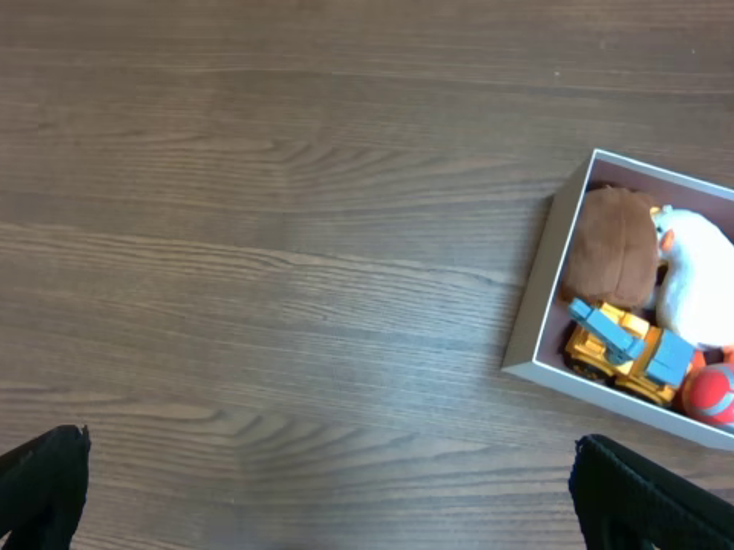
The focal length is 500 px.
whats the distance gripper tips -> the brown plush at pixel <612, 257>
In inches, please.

14.8

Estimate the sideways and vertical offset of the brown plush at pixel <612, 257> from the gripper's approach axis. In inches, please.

8.7 right; 3.5 down

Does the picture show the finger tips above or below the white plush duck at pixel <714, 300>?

below

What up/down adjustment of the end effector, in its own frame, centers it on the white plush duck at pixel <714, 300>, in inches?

4.8 down

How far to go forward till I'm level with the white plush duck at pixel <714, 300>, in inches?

11.2

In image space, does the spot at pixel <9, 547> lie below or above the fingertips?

below

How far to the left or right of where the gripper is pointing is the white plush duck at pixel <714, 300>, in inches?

12.2 right

